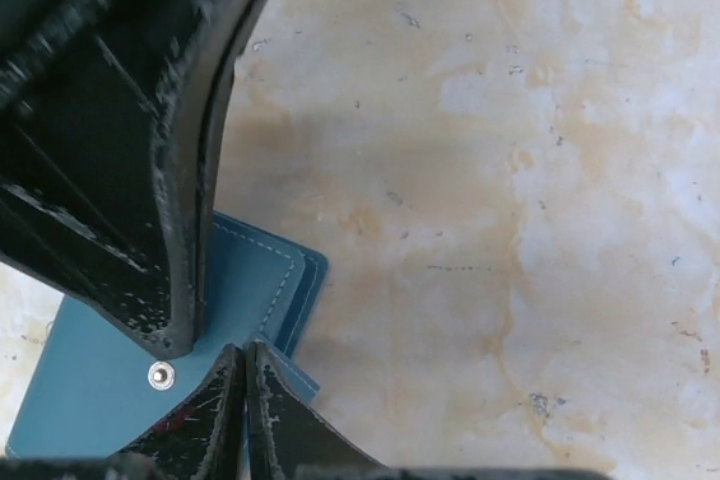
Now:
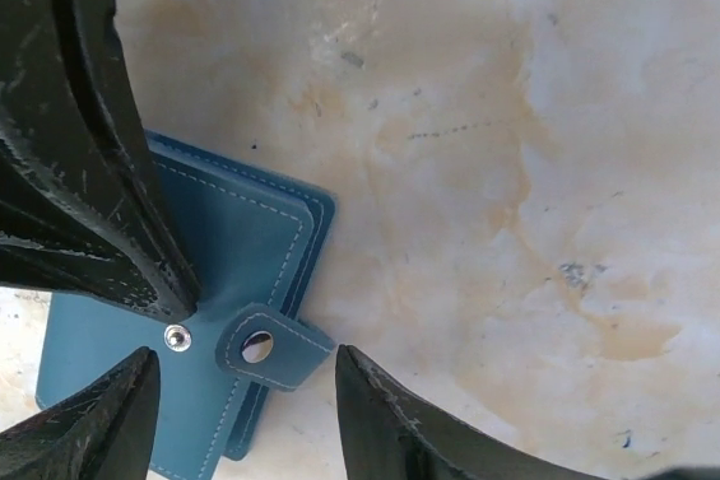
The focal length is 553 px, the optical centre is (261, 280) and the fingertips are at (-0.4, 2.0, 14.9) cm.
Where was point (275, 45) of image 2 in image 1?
[336, 172]
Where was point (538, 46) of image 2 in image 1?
[530, 221]
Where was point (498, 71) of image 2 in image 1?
[500, 233]
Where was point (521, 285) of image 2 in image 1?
[498, 407]
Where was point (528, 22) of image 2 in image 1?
[524, 203]
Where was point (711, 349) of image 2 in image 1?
out of view
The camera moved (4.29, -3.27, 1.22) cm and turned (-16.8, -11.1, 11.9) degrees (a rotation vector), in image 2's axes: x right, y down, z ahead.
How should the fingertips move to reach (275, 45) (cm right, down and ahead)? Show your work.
In image 1: (336, 172)
Lens distortion: small
With the camera's turn undone = (336, 172) rotated by (16.8, 11.1, -11.9) degrees = (418, -50)
Shift in x = 418 - 275 = 143 px
Pixels from centre = 418 - 261 = 157 px
Depth = (focal length * move right - pixels from centre * move ahead) / shift = (553 * 4.29 - 157 * 1.22) / 143 = (2372.37 - 191.54) / 143 = 2180.83 / 143 = 15.3 cm
Right of the camera = (x - centre x) * depth / focal length = (275 - 261) * 15.3 / 553 = 0.4 cm
Down from the camera = (y - centre y) * depth / focal length = (45 - 280) * 15.3 / 553 = -6.5 cm
From the fingertips = (right, down, depth) - fingertips = (0.4, -6.5, 15.3) - (-0.4, 2.0, 14.9) = (0.8, -8.5, 0.4) cm
Between the fingers? no
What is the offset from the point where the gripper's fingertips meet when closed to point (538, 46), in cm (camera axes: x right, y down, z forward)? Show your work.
In image 1: (530, 221)
Lens distortion: small
With the camera's turn undone = (530, 221) rotated by (16.8, 11.1, -11.9) degrees = (674, -56)
Shift in x = 674 - 538 = 136 px
Pixels from centre = 674 - 261 = 413 px
Depth = (focal length * move right - pixels from centre * move ahead) / shift = (553 * 4.29 - 413 * 1.22) / 136 = (2372.37 - 503.86) / 136 = 1868.51 / 136 = 13.7 cm
Right of the camera = (x - centre x) * depth / focal length = (538 - 261) * 13.7 / 553 = 6.9 cm
Down from the camera = (y - centre y) * depth / focal length = (46 - 280) * 13.7 / 553 = -5.8 cm
From the fingertips = (right, down, depth) - fingertips = (6.9, -5.8, 13.7) - (-0.4, 2.0, 14.9) = (7.3, -7.8, -1.2) cm
Between the fingers? no
